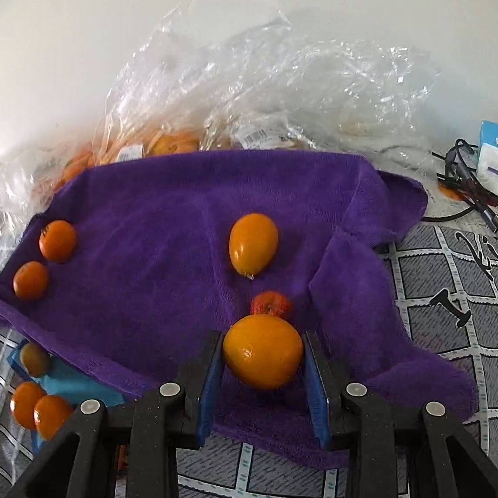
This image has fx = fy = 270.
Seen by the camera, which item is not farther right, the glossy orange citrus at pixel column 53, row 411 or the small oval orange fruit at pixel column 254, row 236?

the glossy orange citrus

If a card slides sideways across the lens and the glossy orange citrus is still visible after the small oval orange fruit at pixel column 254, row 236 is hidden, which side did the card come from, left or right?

right

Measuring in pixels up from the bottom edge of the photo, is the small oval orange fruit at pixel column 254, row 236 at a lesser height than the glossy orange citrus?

no

